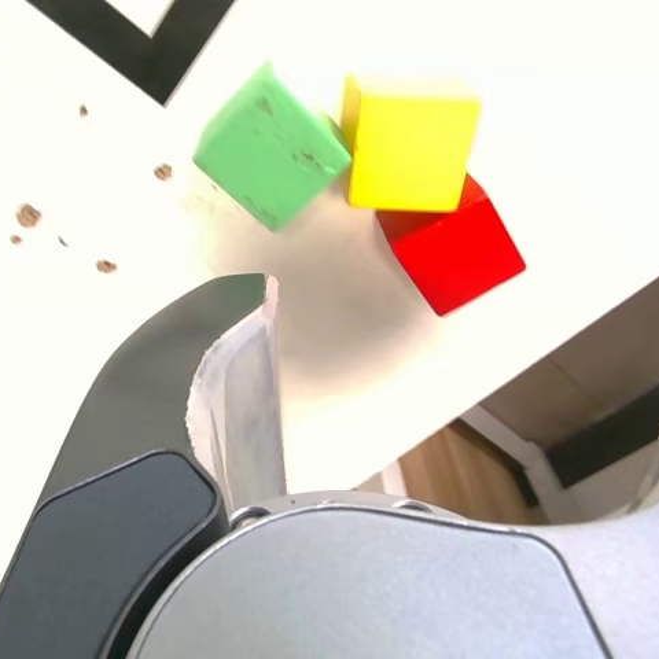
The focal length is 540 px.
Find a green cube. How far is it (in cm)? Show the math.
Position in the image: (265, 150)
Opposite edges: (231, 194), (308, 111)
Size in the image = √((308 - 231)² + (194 - 111)²) = 113 px
Real size ≈ 3.9 cm
Depth = focal length · real size / size in the image = 540 · 3.9 / 113 = 18.6 cm
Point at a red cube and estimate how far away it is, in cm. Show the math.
Position in the image: (460, 253)
Opposite edges: (403, 267), (498, 215)
Size in the image = √((498 - 403)² + (267 - 215)²) = 108 px
Real size ≈ 4.0 cm
Depth = focal length · real size / size in the image = 540 · 4.0 / 108 = 20.0 cm
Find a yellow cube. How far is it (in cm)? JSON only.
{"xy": [408, 133], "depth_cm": 18.1}
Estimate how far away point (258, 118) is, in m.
0.18
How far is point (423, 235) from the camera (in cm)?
20.7
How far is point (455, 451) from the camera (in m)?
1.23
